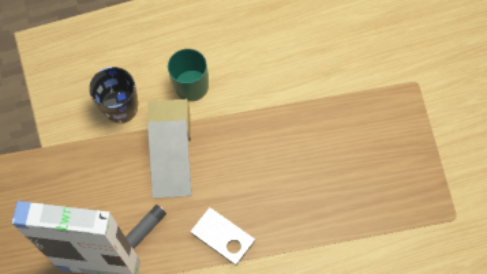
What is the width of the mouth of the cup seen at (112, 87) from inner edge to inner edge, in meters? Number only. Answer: 0.055
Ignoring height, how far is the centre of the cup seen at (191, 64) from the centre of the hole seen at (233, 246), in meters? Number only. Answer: 0.238
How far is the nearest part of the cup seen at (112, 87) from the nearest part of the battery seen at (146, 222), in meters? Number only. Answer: 0.126
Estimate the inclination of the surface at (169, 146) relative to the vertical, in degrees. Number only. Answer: 69
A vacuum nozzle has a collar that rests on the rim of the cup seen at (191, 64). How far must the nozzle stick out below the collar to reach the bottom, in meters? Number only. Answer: 0.052
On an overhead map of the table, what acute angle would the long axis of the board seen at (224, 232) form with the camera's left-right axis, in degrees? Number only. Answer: 37
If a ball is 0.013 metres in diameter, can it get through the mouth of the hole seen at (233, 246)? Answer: yes
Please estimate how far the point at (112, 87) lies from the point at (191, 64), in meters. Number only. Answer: 0.110
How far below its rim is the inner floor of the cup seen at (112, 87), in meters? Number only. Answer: 0.052
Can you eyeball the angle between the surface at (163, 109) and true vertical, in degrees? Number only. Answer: 90
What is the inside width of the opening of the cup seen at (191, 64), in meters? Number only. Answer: 0.049
